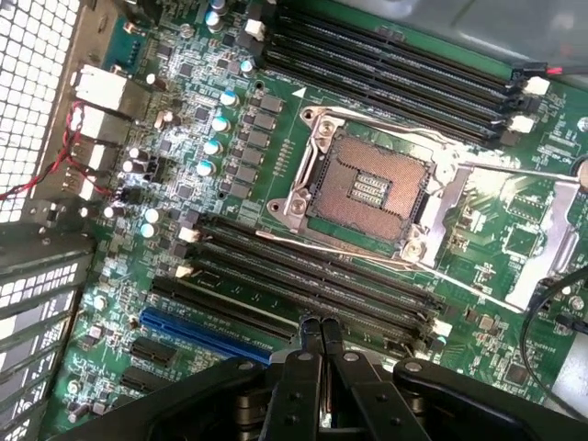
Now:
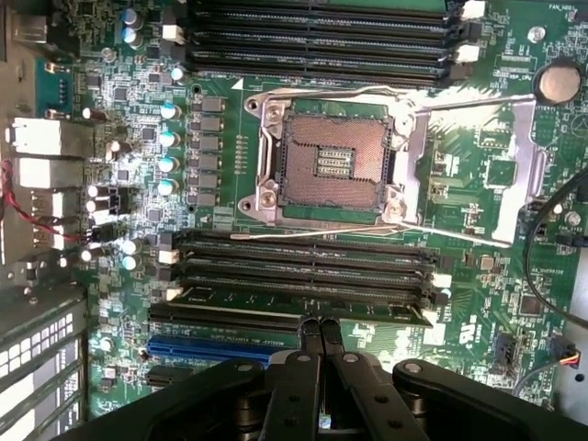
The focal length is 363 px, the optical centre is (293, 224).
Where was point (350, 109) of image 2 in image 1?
[398, 144]
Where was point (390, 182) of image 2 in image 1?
[416, 222]
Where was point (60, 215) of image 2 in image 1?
[96, 166]
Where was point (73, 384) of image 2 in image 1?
[55, 333]
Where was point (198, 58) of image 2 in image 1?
[270, 57]
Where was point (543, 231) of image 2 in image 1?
[547, 307]
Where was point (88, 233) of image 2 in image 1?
[118, 191]
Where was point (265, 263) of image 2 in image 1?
[278, 266]
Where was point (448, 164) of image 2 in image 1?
[474, 221]
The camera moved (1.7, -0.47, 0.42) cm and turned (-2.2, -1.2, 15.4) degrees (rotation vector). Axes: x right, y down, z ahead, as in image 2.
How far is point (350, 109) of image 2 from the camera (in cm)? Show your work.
Match in image 1: (398, 144)
Lens distortion: small
With the camera's turn undone = (398, 144) rotated by (2.2, 1.2, -15.4) degrees = (380, 102)
Disparity in x = 380 - 350 = 30 px
Pixels from centre = 380 - 293 = 87 px
Depth = (focal length · move right - pixels from centre · move ahead) / disparity = (363 · 1.7 - 87 · 0.42) / 30 = (617.1 - 36.54) / 30 = 580.56 / 30 = 19.4 cm
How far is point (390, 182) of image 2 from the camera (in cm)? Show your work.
Match in image 1: (416, 222)
Lens distortion: small
With the camera's turn undone = (416, 222) rotated by (2.2, 1.2, -15.4) degrees = (418, 174)
Disparity in x = 418 - 390 = 28 px
Pixels from centre = 418 - 293 = 125 px
Depth = (focal length · move right - pixels from centre · move ahead) / disparity = (363 · 1.7 - 125 · 0.42) / 28 = (617.1 - 52.5) / 28 = 564.6 / 28 = 20.2 cm
